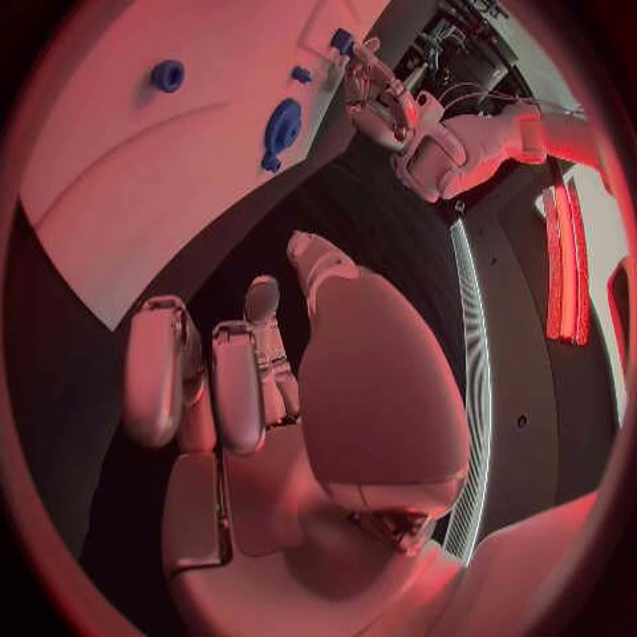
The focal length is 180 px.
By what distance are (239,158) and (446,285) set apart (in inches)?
73.99

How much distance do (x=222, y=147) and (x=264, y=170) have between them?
4.08 inches

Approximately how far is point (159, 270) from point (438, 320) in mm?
1633

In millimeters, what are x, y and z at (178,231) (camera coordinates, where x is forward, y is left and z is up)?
(134, 128, 65)

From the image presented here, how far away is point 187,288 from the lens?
0.22m

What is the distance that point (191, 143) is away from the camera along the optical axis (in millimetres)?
89

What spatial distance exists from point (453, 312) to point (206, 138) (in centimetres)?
189.6

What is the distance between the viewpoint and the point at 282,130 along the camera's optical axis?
16.6cm

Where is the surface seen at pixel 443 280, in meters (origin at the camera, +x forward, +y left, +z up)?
(1.443, -1.255, 0.286)

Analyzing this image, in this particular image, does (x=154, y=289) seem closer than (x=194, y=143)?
No

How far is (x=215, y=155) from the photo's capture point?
0.12 meters

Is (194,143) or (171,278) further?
(171,278)

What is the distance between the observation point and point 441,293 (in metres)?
1.37

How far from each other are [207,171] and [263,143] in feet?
0.27

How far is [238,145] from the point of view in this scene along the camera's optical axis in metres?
0.14

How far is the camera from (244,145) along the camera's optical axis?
14.4 cm

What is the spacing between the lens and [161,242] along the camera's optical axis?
0.12m

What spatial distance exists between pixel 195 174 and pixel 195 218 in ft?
0.14

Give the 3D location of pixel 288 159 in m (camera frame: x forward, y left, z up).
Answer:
(0.263, 0.043, 0.219)

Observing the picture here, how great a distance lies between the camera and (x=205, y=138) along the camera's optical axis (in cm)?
9.7
